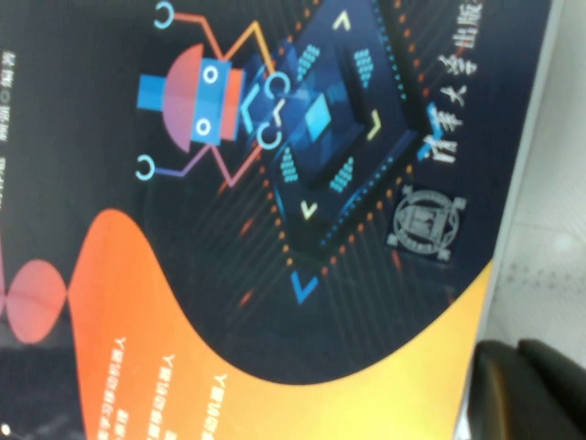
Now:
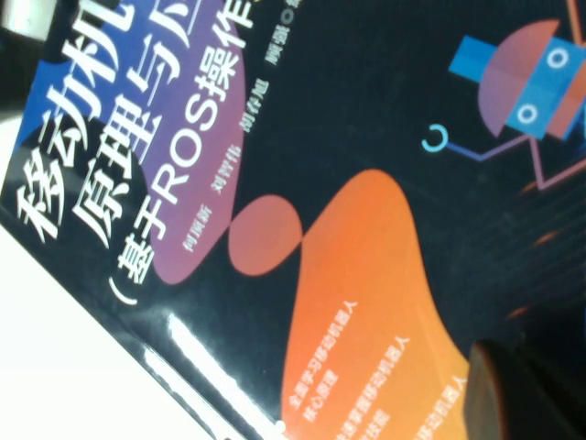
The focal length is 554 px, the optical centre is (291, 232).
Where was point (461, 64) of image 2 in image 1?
[144, 99]
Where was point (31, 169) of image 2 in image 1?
out of view
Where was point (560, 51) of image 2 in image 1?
[210, 68]
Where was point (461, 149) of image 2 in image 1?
[166, 171]
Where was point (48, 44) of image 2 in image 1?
out of view
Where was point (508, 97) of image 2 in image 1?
[186, 117]
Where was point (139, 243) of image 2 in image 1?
out of view
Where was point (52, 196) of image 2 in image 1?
out of view
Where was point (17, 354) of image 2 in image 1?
out of view
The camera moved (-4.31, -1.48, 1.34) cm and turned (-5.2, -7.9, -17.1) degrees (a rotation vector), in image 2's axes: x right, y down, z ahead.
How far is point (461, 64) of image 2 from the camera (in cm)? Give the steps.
Same point in image 1: (144, 99)
Lens distortion: small
Without the rotation = (144, 99) rotated by (5.2, 7.9, 17.1) degrees = (272, 22)
Disparity in x = 272 - 461 = -189 px
Pixels from centre = 272 - 291 = -19 px
Depth = (focal length · move right - pixels from centre · move ahead) / disparity = (554 · (-4.31) - (-19) · 1.34) / (-189) = (-2387.74 - (-25.46)) / (-189) = -2362.28 / (-189) = 12.5 cm
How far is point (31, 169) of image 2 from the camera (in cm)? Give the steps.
Same point in image 1: out of view, so can't triangulate
Depth ≈ 22.1 cm
